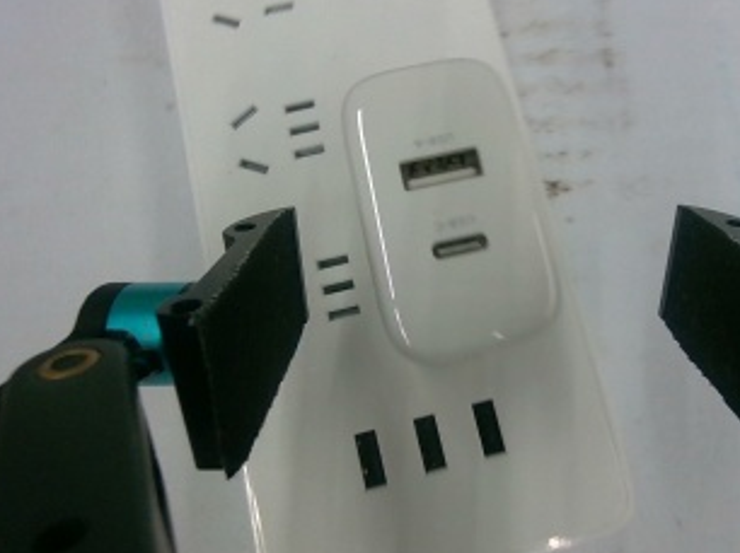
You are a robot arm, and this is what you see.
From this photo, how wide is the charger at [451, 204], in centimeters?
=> 4.4cm
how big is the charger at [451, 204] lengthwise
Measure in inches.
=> 2.9in
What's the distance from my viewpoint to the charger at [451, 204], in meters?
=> 0.129m
